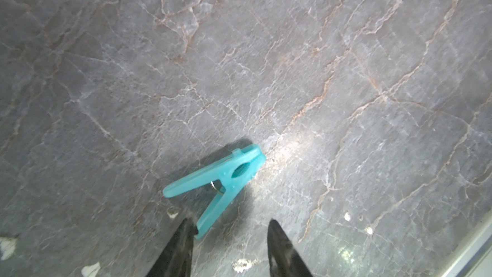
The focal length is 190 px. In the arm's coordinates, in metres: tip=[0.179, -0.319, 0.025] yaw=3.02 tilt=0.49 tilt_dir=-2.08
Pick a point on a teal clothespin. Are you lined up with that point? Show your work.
Teal clothespin: at (227, 172)
Spot straight below the gripper: (222, 212)
Gap right in the image: about 0.001 m
Gap up in the image: about 0.025 m
Image right, in the arm's axes = (cos(yaw), sin(yaw)) = (cos(3.02), sin(3.02)) = (-0.993, 0.121)
Image up, in the arm's axes = (-sin(yaw), cos(yaw)) = (-0.121, -0.993)
Move = gap right * image right + gap up * image up = 0.001 * (-0.993, 0.121) + 0.025 * (-0.121, -0.993) = (-0.004, -0.025) m
Target = tip + move = (0.179, -0.319) + (-0.004, -0.025) = (0.175, -0.344) m
Distance to move = sqrt((-0.004)^2 + (-0.025)^2) = 0.025 m
Lined up (within 0.02 m)? 0.025 >= 0.02, so no
